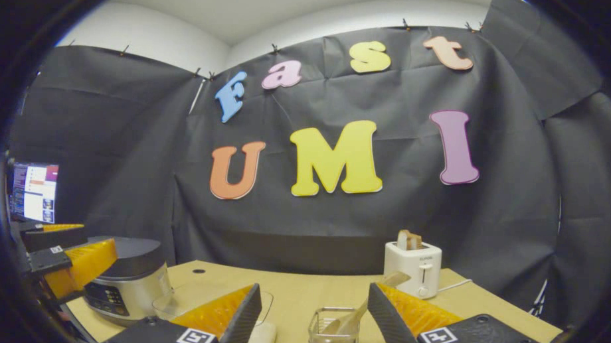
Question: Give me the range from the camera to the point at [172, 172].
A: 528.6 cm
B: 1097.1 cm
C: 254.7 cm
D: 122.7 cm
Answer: D

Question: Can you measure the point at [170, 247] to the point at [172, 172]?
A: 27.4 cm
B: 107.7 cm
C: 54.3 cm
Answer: C

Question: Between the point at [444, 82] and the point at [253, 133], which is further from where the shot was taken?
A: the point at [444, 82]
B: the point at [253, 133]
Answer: B

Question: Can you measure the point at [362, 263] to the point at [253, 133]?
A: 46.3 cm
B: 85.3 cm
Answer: B

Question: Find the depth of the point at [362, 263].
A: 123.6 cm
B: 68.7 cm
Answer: B

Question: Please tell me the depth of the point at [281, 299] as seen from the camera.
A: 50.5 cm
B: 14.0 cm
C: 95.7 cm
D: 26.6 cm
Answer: A

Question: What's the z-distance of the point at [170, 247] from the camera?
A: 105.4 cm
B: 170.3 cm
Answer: A

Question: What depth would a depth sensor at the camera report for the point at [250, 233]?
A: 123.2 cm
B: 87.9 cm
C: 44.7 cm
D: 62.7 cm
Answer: B

